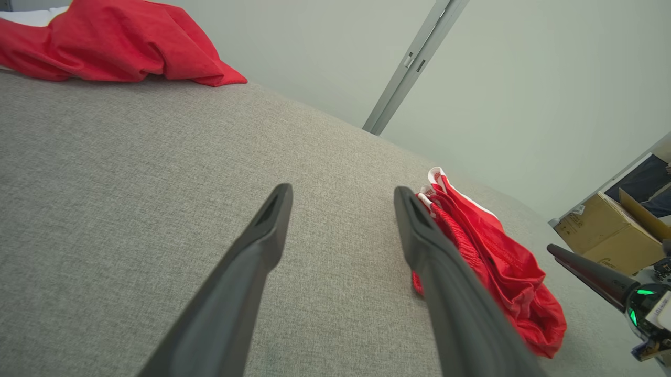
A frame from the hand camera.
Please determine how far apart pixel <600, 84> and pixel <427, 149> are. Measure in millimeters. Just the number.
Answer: 521
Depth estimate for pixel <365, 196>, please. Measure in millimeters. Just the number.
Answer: 301
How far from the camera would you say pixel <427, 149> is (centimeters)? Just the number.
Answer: 84.6
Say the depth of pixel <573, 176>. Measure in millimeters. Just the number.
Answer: 914
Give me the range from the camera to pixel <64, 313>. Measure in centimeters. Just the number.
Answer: 12.3
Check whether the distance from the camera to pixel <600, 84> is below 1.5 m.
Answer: Yes.
